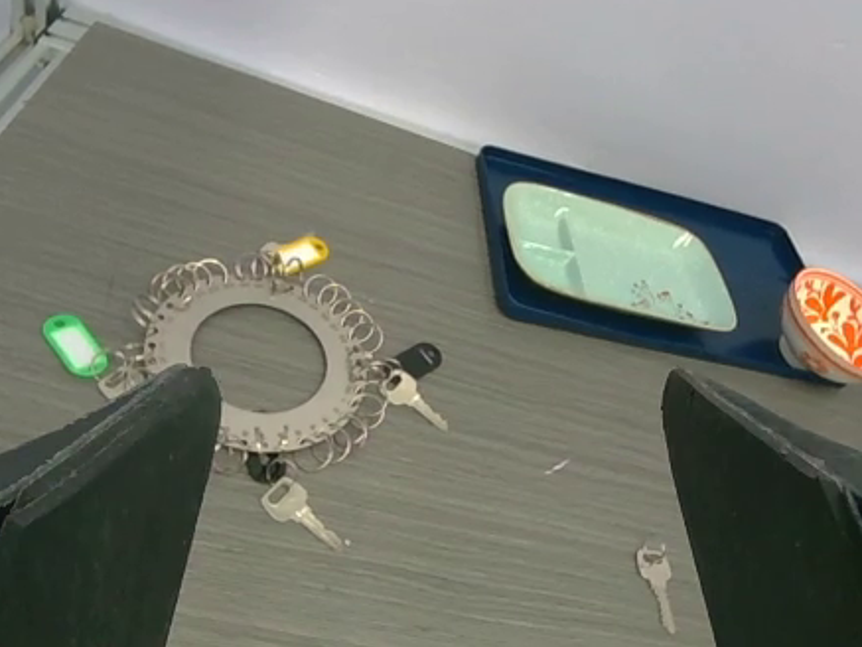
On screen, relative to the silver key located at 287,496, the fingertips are higher.
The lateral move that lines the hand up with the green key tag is 9 in to the left.
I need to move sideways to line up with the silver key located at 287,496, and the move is 4 in to the left.
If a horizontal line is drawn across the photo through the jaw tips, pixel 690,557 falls below it.
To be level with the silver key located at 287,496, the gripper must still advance 4 in.
